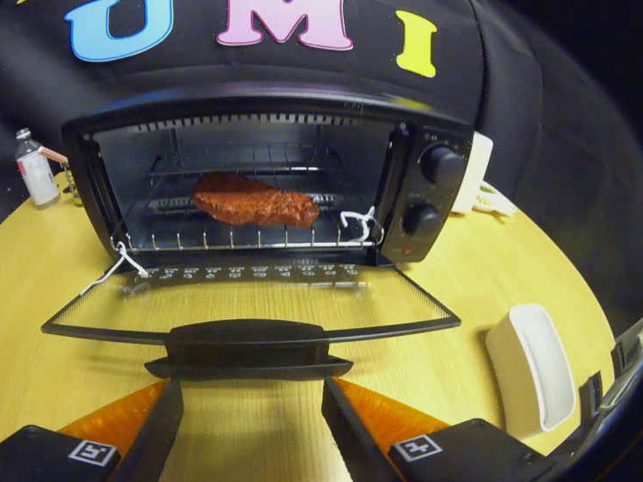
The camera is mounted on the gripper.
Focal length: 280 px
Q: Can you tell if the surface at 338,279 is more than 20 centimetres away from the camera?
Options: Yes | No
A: Yes
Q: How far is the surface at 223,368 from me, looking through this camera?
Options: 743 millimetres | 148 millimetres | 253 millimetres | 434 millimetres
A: 148 millimetres
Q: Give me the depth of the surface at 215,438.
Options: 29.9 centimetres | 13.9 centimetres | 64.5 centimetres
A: 13.9 centimetres
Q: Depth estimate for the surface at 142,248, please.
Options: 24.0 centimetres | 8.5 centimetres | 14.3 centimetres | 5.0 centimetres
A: 24.0 centimetres
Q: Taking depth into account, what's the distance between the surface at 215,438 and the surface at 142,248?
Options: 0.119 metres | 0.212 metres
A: 0.212 metres
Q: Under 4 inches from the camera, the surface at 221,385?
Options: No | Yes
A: No
